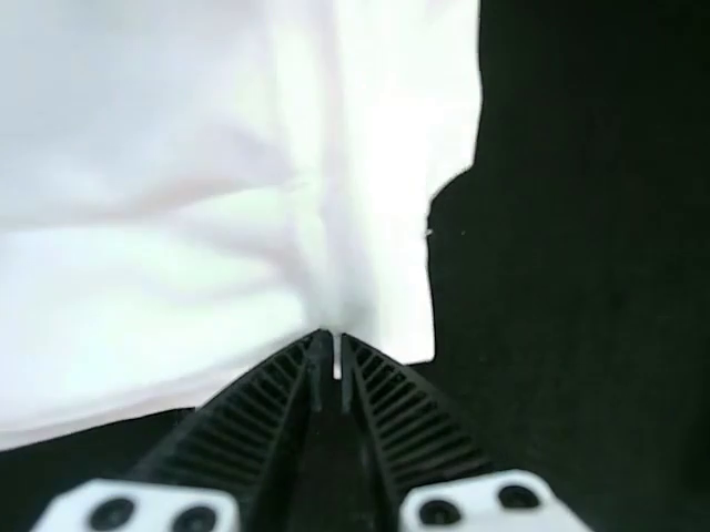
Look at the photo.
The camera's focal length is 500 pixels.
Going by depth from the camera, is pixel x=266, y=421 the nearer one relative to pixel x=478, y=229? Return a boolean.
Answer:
True
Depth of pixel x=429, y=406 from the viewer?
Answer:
9.9 centimetres
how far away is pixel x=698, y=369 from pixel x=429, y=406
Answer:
9.2 centimetres
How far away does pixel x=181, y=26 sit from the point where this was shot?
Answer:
12.0 centimetres
